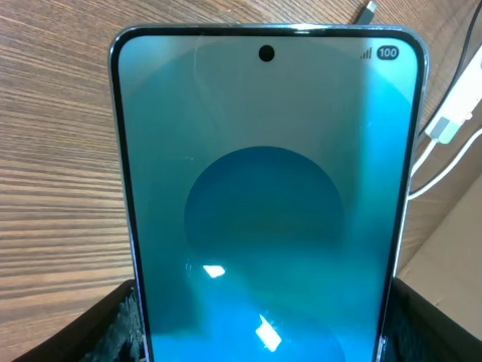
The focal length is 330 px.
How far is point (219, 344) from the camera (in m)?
0.094
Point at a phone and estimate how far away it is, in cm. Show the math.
Position in the image: (267, 111)
Opposite edges: (125, 193), (406, 193)
Size in pixels = 406 - 125 = 281 px
Physical size ≈ 6.9 cm
Distance = focal length · physical size / size in pixels = 330 · 6.9 / 281 = 8.1 cm
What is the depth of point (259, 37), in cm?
7.0
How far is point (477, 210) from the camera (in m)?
0.770
